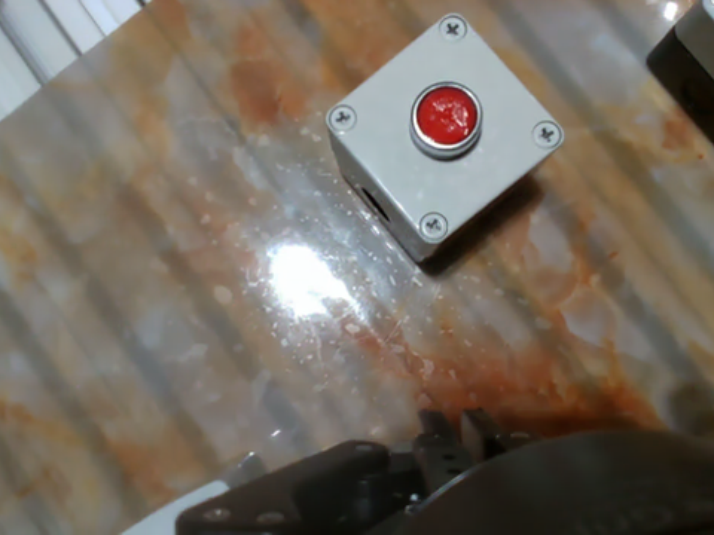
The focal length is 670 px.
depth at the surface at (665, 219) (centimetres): 36.0
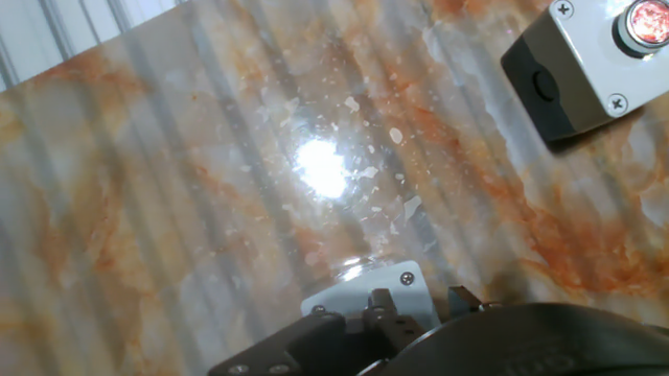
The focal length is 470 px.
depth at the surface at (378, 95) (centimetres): 34.3
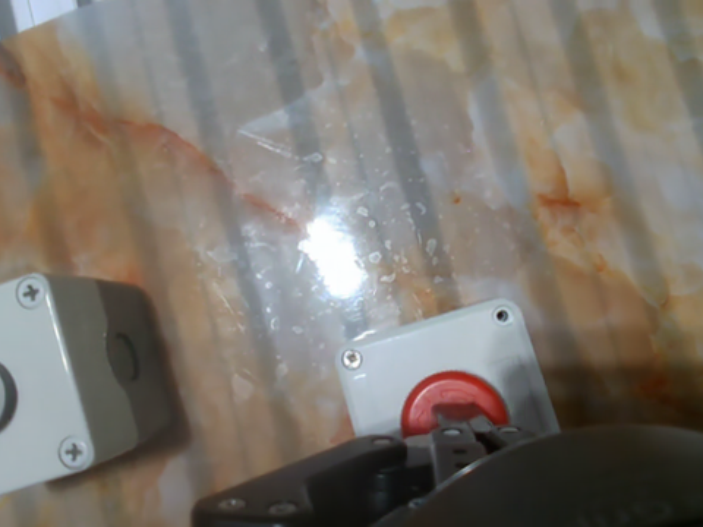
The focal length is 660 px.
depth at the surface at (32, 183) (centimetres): 33.6
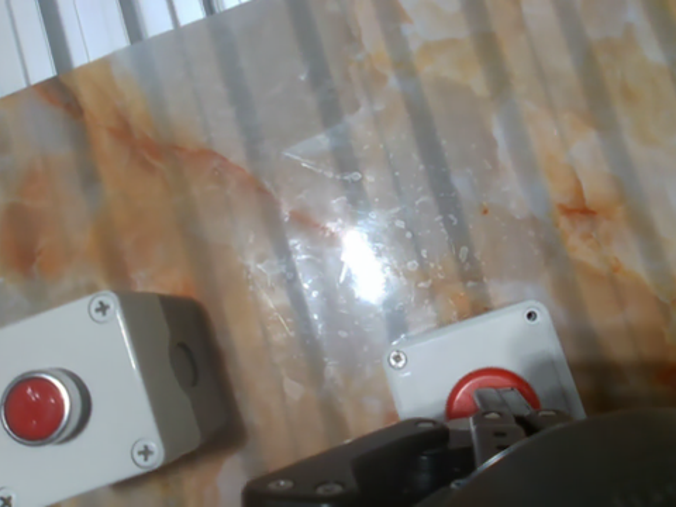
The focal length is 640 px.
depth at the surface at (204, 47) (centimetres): 36.1
